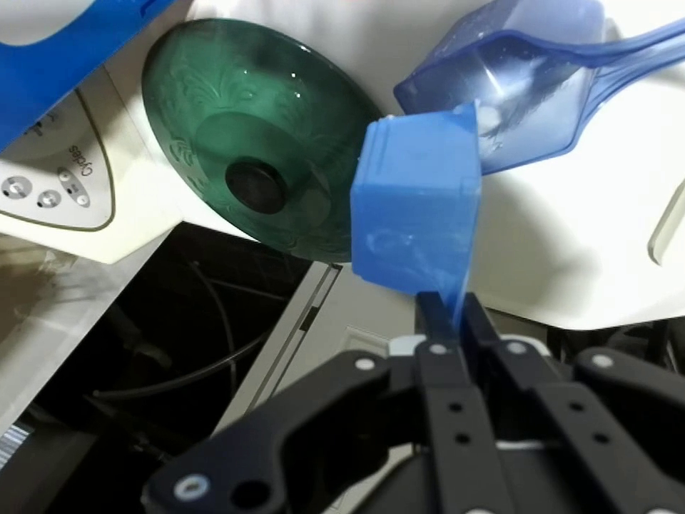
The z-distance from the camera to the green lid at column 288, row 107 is 14.2 in.
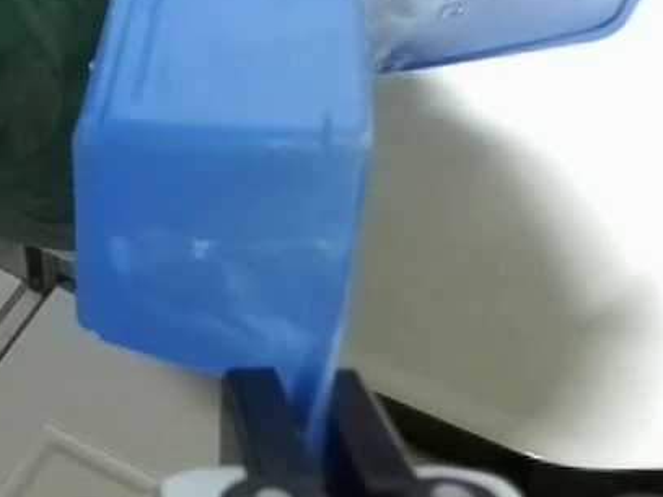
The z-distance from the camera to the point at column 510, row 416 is 18.7 in.
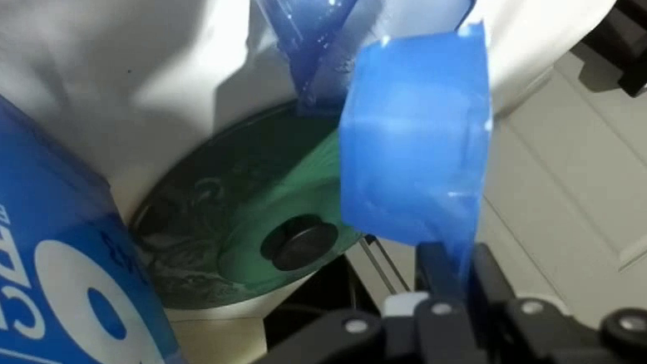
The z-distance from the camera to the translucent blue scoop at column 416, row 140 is 6.2 in.
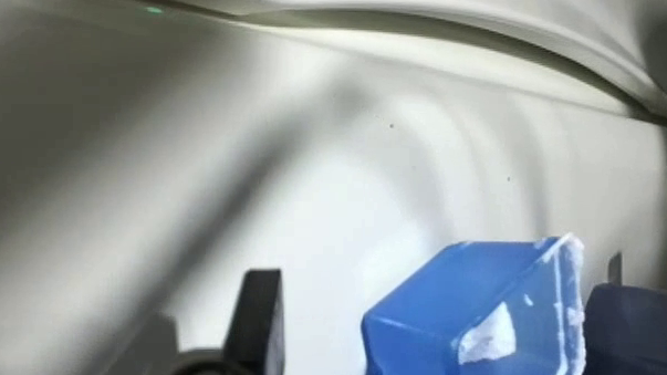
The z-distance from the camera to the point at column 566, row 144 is 14.5 in.
